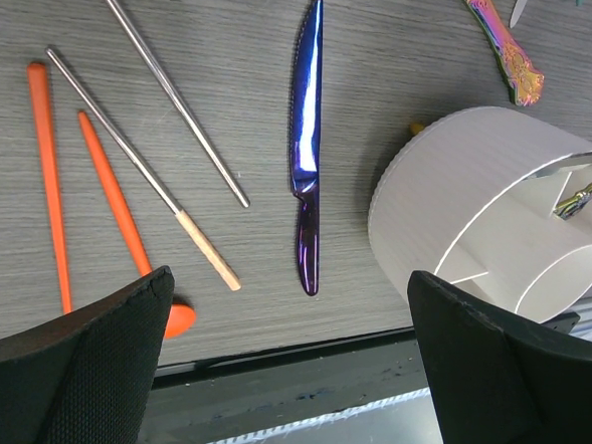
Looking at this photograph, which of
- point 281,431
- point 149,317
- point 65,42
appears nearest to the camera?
point 149,317

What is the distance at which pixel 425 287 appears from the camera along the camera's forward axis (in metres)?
0.13

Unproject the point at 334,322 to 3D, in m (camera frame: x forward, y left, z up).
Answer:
(0.368, -0.036, -0.095)

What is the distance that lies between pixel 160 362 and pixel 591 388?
1.028ft

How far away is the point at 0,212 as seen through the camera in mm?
208

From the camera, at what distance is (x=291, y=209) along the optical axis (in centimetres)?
27.5

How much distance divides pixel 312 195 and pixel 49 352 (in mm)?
205

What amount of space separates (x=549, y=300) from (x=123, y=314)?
251 millimetres

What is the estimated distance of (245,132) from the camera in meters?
0.23

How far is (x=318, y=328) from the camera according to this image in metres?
0.36

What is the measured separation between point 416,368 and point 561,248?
31.9 centimetres

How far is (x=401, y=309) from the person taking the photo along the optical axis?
0.39m

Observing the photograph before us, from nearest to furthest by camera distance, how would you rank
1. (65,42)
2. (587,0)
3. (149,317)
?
(149,317), (65,42), (587,0)

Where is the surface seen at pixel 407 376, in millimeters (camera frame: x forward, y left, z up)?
(478, -137, -190)

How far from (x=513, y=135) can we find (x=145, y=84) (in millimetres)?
190

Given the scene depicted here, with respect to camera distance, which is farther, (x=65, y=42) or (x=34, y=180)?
(x=34, y=180)

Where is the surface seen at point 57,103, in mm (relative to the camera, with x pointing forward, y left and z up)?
(189, 114, 56)

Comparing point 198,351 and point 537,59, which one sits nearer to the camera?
point 537,59

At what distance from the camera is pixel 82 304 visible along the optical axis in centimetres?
25.9

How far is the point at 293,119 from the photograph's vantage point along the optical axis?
0.23 metres

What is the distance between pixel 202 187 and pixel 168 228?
3.5cm

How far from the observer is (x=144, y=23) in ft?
0.60

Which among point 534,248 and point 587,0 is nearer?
point 534,248
